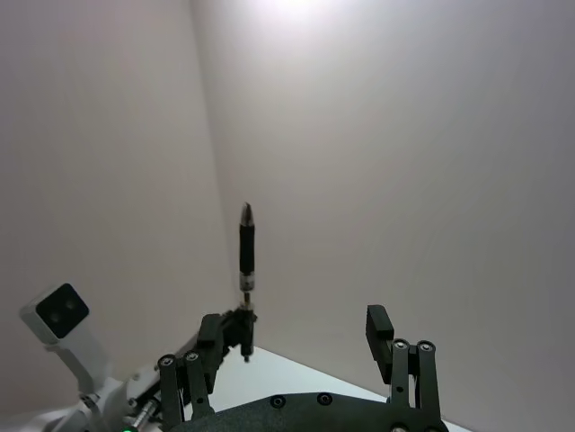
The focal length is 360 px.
lens-to-spot at [381, 94] distance ... 0.60 m
proximity winner the spot at [409, 229] vs the spot at [522, 238] ... the spot at [522, 238]
depth of the spot at [203, 199] ... 0.89 m
